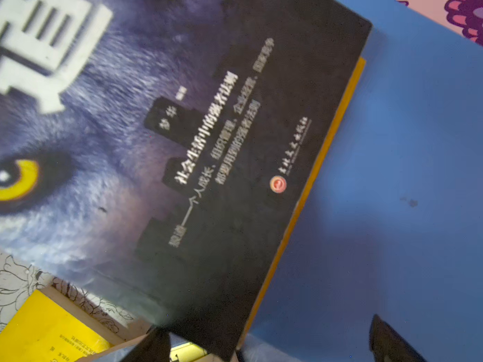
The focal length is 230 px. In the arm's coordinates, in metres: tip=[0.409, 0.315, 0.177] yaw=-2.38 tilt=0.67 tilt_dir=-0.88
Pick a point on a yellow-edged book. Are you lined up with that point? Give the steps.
Yellow-edged book: pixel (51, 333)
Going straight down, the gripper lands at: (270, 324)
Gap right in the picture ≈ -0.200 m
Gap up in the picture ≈ -0.037 m
Picture right, in the arm's axes = (cos(yaw), sin(yaw)) = (cos(-2.38), sin(-2.38)) = (-0.724, -0.690)
Picture up, in the arm's axes = (-sin(yaw), cos(yaw)) = (0.690, -0.724)
Move = gap right × picture right + gap up × picture up = -0.200 × (-0.724, -0.690) + (-0.037) × (0.690, -0.724) = (0.119, 0.165) m
New position = tip + move = (0.409, 0.315) + (0.119, 0.165) = (0.528, 0.480) m
Distance to move = √(0.119² + 0.165²) = 0.203 m
Lined up (within 0.02 m)? 0.203 ≥ 0.02, so no
